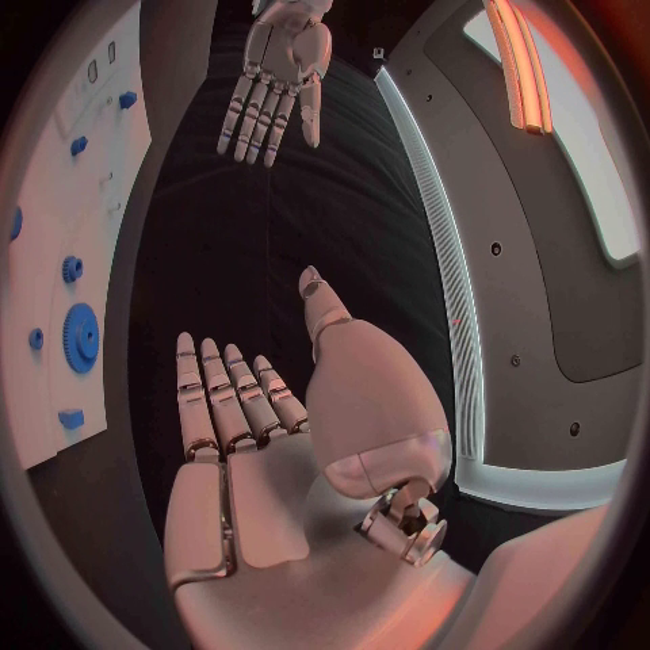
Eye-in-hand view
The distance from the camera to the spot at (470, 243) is 1024 mm.
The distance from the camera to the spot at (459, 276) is 1077 mm.
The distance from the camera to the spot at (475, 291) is 1009 mm.
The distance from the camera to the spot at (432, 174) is 1213 mm.
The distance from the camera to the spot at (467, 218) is 1021 mm.
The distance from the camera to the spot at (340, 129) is 986 mm.
